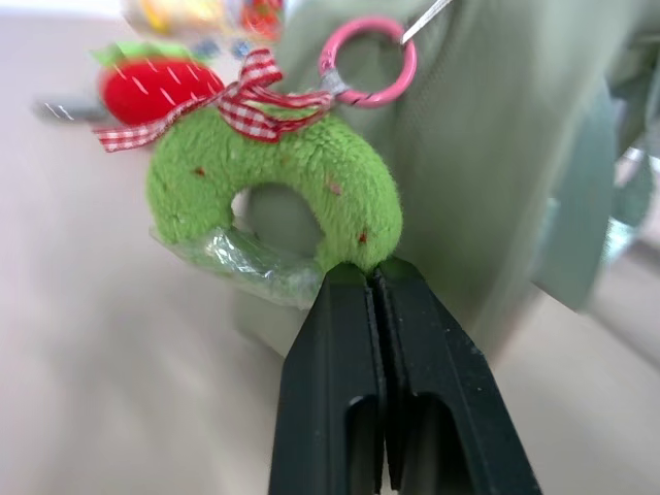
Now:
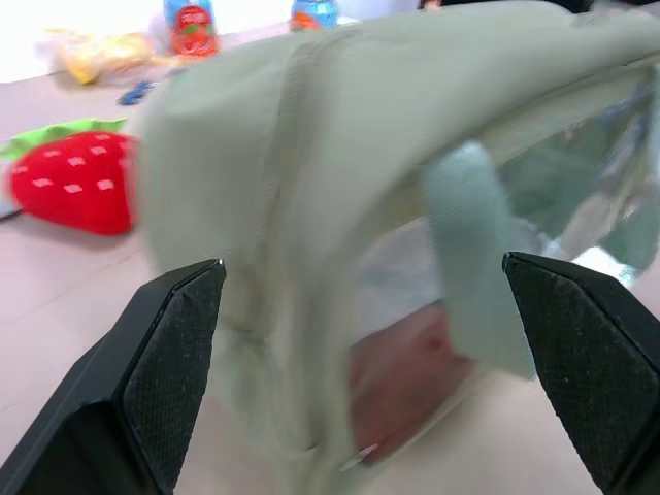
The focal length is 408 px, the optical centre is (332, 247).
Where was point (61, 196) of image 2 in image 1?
[155, 105]
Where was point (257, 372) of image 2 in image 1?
hidden
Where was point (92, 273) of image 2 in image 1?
hidden
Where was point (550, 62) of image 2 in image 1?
out of view
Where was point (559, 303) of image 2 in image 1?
on the gripper
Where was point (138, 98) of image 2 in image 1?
[207, 55]
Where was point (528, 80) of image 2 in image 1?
out of view
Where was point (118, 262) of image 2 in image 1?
hidden
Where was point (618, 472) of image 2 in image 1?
on the gripper
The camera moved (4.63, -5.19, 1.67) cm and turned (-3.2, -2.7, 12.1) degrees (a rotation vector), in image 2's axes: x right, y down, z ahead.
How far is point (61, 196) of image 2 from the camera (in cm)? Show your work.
Match in image 1: (155, 105)
Lens distortion: small
Without the rotation = (155, 105) rotated by (3.2, 2.7, -12.1) degrees = (146, 121)
Parallax in x = 146 - 61 = 85 px
Pixels from centre = 146 - 332 = -186 px
Depth = (focal length * move right - pixels from centre * move ahead) / parallax = (408 * 4.63 - (-186) * 1.67) / 85 = (1889.04 - (-310.62)) / 85 = 2199.66 / 85 = 25.9 cm
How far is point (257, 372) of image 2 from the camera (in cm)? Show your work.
Match in image 1: hidden, so can't triangulate
Depth by eye ~ 13.8 cm
